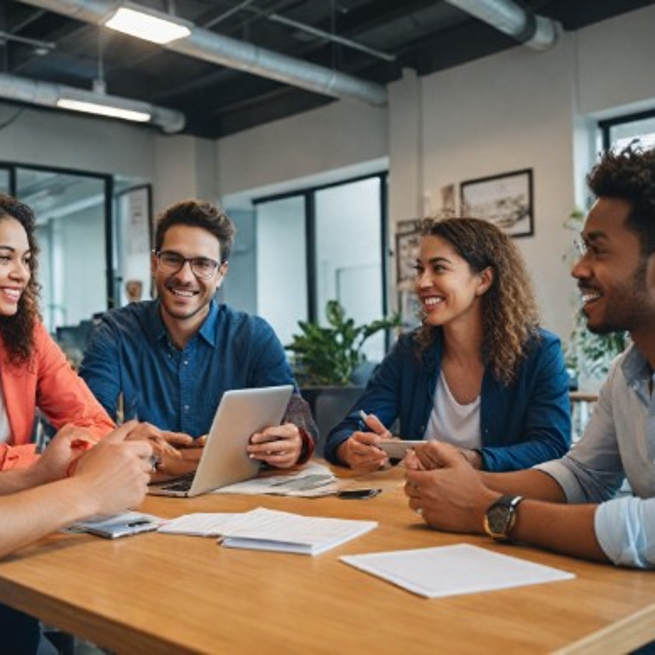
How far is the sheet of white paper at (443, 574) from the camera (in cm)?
118.2
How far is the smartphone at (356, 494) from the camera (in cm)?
181.0
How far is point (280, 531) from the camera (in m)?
1.45
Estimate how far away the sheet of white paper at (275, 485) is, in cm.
196.3
